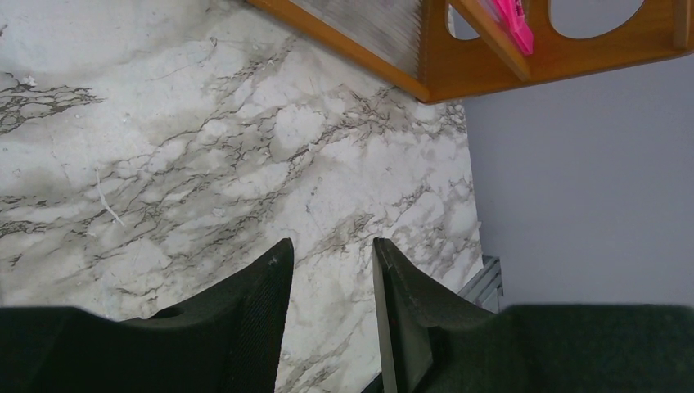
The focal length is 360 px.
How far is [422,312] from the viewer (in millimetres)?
71

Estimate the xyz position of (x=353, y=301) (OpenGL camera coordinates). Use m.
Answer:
(0.004, -0.122, -0.431)

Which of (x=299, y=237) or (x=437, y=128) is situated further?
(x=437, y=128)

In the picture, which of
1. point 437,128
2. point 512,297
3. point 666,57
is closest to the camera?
point 666,57

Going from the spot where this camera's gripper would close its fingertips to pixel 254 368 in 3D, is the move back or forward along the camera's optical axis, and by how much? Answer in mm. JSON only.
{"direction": "back", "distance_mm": 63}

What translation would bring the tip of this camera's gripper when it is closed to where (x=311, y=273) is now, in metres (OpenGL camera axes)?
(-0.035, -0.060, -0.233)

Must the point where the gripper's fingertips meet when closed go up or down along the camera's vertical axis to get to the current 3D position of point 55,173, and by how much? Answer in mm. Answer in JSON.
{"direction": "up", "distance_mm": 36}

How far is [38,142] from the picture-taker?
0.218 meters

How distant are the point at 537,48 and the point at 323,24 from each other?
0.250 metres

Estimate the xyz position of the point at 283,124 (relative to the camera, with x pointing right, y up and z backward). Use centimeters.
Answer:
(-6.6, 7.6, -35.3)

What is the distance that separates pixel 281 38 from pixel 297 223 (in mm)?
186

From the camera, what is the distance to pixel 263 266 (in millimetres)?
107

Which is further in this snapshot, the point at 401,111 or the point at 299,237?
the point at 401,111

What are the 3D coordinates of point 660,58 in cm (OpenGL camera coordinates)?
(29.2, 13.4, -33.1)

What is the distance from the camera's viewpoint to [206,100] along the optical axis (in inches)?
11.62

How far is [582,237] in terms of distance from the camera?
614 millimetres

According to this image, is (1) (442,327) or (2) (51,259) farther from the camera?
(2) (51,259)

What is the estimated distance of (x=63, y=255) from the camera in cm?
22.8

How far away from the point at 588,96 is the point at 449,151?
22.5 cm

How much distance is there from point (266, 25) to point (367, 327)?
36.1 centimetres

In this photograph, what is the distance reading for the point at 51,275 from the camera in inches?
8.82

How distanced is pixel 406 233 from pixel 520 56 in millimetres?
262

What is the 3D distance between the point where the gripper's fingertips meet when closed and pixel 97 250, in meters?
0.191

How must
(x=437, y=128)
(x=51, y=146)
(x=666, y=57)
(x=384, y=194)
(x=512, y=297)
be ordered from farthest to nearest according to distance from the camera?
(x=512, y=297)
(x=437, y=128)
(x=384, y=194)
(x=666, y=57)
(x=51, y=146)

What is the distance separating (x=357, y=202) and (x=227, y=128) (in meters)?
0.182

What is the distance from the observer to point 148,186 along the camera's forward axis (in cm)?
26.4

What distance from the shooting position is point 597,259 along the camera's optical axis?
608mm
